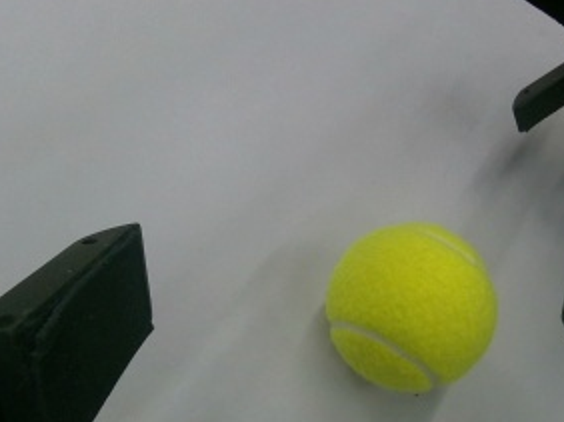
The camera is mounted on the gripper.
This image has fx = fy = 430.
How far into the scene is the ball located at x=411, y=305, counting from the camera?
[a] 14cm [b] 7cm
[a] 14cm
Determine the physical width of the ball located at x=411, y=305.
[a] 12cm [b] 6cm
[b] 6cm
